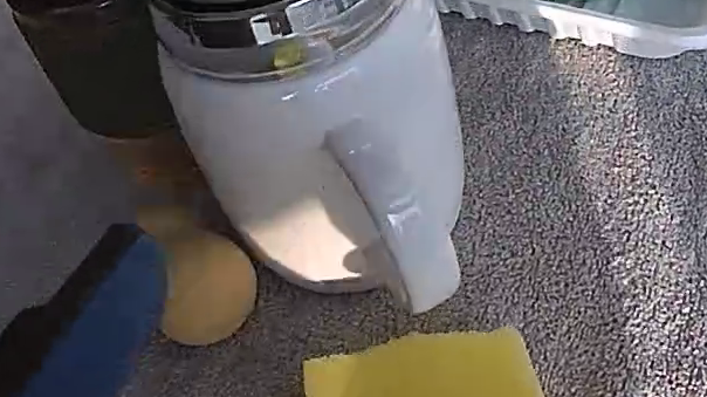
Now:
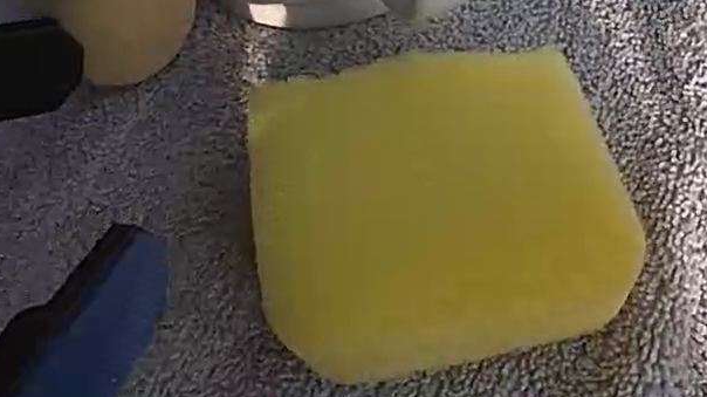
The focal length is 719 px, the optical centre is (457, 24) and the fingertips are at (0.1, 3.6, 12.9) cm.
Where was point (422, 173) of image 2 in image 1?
out of view
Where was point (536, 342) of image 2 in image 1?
out of view
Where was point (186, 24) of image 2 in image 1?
[251, 298]
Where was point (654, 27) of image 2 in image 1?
[603, 279]
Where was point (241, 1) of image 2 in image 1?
[290, 276]
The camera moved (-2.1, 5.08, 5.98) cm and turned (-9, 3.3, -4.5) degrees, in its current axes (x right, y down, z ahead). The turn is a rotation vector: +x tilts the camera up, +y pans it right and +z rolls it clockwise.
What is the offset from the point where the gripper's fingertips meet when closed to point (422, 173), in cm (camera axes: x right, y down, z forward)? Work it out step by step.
Match in image 1: out of view, so can't triangulate
Depth by eye ≈ 12.4 cm
Right of the camera = (x - centre x) × depth / focal length = (422 - 457) × 12.4 / 719 = -0.6 cm
Down from the camera = (y - centre y) × depth / focal length = (173 - 24) × 12.4 / 719 = 2.6 cm
Offset = (right, down, depth) - fingertips = (-0.6, 2.6, 12.4) - (0.1, 3.6, 12.9) = (-0.7, -1.0, -0.5) cm
If I closed now, would that point be between the fingertips? maybe
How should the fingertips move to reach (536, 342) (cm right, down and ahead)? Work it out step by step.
Match in image 1: out of view, so can't triangulate
Depth by eye ≈ 11.8 cm
Right of the camera ≈ 1.4 cm
Down from the camera ≈ 5.6 cm
Offset = (right, down, depth) - fingertips = (1.4, 5.6, 11.8) - (0.1, 3.6, 12.9) = (1.3, 2.0, -1.1) cm
If I closed now, would that point be between the fingertips? maybe
